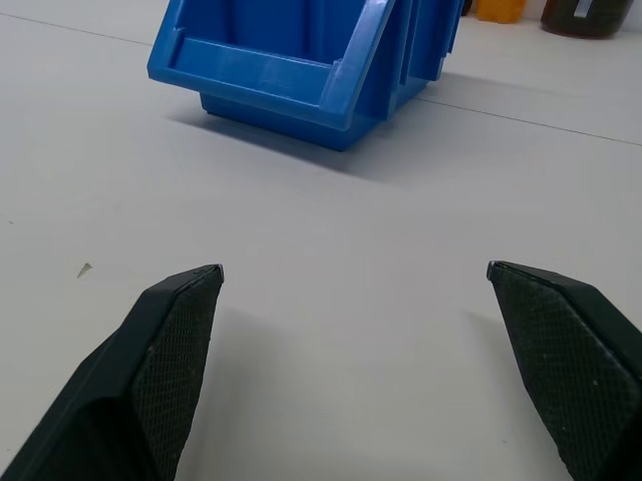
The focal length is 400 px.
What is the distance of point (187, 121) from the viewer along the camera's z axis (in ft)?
0.720

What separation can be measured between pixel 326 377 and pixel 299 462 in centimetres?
2.2

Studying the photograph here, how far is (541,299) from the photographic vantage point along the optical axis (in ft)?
0.259

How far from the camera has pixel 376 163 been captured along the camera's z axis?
19.2cm

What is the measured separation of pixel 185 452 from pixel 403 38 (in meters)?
0.177

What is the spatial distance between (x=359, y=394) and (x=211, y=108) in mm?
181

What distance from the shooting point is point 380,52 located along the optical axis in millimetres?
180

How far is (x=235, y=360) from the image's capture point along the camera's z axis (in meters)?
0.103

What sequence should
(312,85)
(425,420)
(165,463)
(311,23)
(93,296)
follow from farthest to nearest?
(311,23)
(312,85)
(93,296)
(425,420)
(165,463)

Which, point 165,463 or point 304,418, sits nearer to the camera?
point 165,463

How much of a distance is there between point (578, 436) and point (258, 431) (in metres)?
0.062

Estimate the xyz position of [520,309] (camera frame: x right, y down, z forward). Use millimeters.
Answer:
(45, 15, 88)

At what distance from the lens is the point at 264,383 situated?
9.8 cm

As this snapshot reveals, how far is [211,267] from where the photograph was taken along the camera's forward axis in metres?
0.095

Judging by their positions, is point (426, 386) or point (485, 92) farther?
point (485, 92)

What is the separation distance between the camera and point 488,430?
8.9 cm

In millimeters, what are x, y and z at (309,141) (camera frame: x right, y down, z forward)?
(-4, -51, 204)

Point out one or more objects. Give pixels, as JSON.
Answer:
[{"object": "blue bin", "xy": [301, 60]}]
